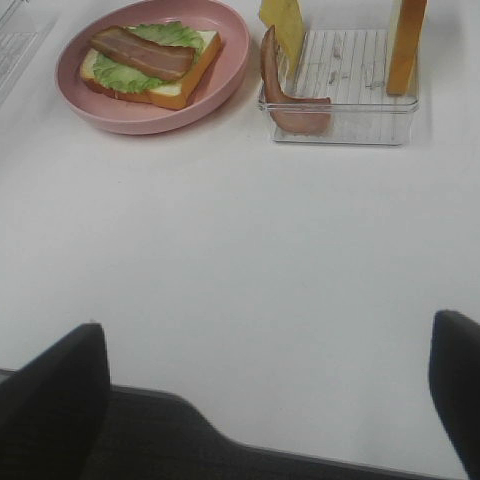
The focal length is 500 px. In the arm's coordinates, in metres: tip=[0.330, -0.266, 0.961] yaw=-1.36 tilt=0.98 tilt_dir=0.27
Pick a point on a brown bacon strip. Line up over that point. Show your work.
Brown bacon strip: at (296, 122)
Where the gripper would land: below the image
Offset right in the image ≈ 0.021 m
Offset up in the image ≈ 0.279 m
Image right, in the arm's axes = (cos(yaw), sin(yaw)) = (cos(-1.36), sin(-1.36)) = (0.209, -0.978)
Image up, in the arm's axes = (-sin(yaw), cos(yaw)) = (0.978, 0.209)
Move = offset right × image right + offset up × image up = 0.021 × (0.209, -0.978) + 0.279 × (0.978, 0.209) = (0.277, 0.038) m
New position = tip + move = (0.330, -0.266) + (0.277, 0.038) = (0.607, -0.228) m
Length of the move = √(0.277² + 0.038²) = 0.280 m
Lined up before the move (within 0.02 m)? 0.280 ≥ 0.02, so no
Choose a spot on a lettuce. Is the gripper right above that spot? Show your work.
Lettuce: at (114, 75)
Where the gripper would land: below the image
Offset right in the image ≈ -0.156 m
Offset up in the image ≈ 0.365 m
Image right, in the arm's axes = (cos(yaw), sin(yaw)) = (cos(-1.36), sin(-1.36)) = (0.209, -0.978)
Image up, in the arm's axes = (-sin(yaw), cos(yaw)) = (0.978, 0.209)
Move = offset right × image right + offset up × image up = -0.156 × (0.209, -0.978) + 0.365 × (0.978, 0.209) = (0.324, 0.229) m
New position = tip + move = (0.330, -0.266) + (0.324, 0.229) = (0.654, -0.037) m
Length of the move = √(0.324² + 0.229²) = 0.397 m
Lined up (within 0.02 m)? 0.397 ≥ 0.02, so no
